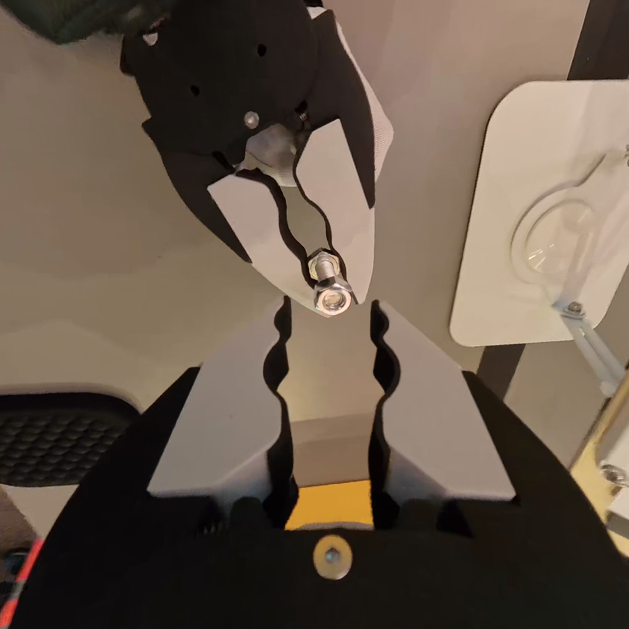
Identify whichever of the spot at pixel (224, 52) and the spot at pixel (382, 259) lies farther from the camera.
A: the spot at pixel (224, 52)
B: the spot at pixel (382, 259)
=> B
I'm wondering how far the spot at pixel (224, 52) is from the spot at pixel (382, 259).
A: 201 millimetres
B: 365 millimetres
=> A
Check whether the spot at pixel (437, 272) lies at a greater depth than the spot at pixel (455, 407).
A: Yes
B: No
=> A
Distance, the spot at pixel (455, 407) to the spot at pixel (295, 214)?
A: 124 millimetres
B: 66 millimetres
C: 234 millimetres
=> C
